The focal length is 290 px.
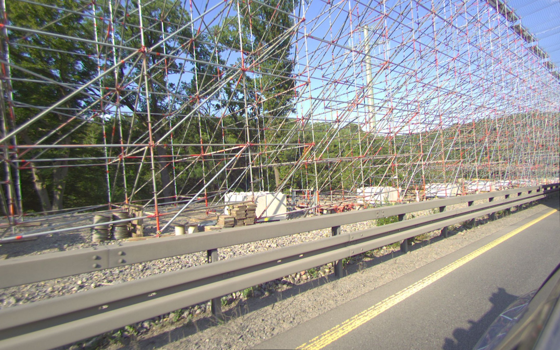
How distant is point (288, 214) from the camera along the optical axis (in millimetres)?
9821

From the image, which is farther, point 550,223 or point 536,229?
point 550,223

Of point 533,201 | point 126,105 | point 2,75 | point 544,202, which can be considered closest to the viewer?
point 2,75

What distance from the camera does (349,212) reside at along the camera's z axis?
36.7ft

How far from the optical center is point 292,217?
33.2ft

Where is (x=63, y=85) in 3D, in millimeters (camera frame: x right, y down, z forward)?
(-4813, -1883, 6545)

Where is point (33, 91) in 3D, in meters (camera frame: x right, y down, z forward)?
(-19.78, -6.31, 23.63)

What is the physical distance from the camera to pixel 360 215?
34.4ft

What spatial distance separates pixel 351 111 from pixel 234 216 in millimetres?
6057

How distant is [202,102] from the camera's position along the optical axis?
7056mm

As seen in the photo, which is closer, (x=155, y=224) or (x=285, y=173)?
(x=155, y=224)

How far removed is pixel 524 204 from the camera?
1187cm

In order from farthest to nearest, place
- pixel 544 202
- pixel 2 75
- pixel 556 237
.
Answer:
pixel 544 202
pixel 2 75
pixel 556 237

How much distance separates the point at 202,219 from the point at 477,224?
830cm

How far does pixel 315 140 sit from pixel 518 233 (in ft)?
19.0

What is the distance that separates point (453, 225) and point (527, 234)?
1.51 meters

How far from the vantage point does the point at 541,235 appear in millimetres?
6819

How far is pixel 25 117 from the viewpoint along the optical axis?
22212 millimetres

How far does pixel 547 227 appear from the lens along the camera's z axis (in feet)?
25.7

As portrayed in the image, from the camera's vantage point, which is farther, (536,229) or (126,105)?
(126,105)

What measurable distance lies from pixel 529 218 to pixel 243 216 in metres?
9.03

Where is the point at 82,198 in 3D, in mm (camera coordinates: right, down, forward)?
(-20877, 2784, 31254)

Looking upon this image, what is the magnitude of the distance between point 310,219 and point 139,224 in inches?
210
